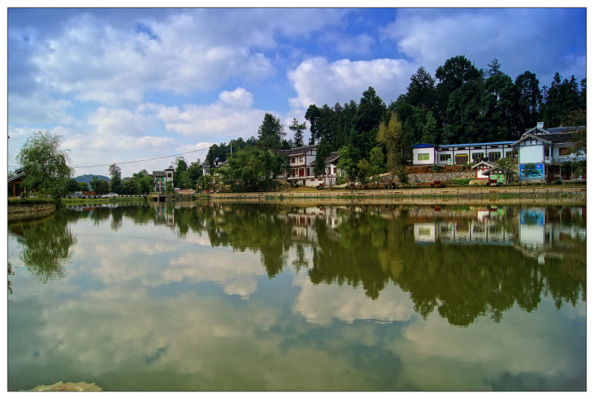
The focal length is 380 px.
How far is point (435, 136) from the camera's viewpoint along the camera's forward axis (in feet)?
178

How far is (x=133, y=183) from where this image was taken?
76.9 m

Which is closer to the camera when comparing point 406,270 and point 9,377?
point 9,377

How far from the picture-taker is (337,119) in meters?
71.8

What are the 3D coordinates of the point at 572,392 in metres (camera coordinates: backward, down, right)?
(-3.87, 1.98, 2.82)

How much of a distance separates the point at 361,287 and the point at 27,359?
5.39 m

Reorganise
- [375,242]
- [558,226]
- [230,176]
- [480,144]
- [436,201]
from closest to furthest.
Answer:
[375,242]
[558,226]
[436,201]
[480,144]
[230,176]

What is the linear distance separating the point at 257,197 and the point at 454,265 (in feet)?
148

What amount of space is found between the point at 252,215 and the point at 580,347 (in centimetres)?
2261

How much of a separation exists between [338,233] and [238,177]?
4244cm

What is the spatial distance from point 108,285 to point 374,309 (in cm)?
565

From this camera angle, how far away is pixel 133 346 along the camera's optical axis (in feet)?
16.8

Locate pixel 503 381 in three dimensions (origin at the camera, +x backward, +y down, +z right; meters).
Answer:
(-4.08, 1.96, 2.23)

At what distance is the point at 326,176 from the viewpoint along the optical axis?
176ft

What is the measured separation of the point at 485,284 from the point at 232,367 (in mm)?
5320

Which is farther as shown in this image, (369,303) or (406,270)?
(406,270)

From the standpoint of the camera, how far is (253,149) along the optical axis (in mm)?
58781

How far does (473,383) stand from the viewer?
13.3 feet

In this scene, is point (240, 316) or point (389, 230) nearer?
point (240, 316)

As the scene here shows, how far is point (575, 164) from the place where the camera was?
112 ft

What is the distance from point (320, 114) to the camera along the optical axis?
77.7 meters

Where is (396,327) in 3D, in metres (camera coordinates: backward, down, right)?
(-5.43, 1.84, 1.43)

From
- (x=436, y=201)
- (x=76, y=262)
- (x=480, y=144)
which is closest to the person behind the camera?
(x=76, y=262)
